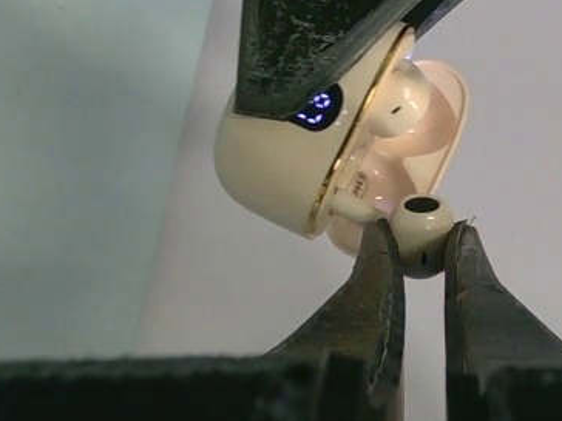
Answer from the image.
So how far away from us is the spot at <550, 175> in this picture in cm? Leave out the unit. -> 59.5
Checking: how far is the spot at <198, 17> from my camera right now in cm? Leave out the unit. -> 68.8
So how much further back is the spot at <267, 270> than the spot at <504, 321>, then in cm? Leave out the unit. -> 58.1
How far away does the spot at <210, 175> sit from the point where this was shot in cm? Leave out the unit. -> 69.5
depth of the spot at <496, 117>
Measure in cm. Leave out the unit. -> 61.8
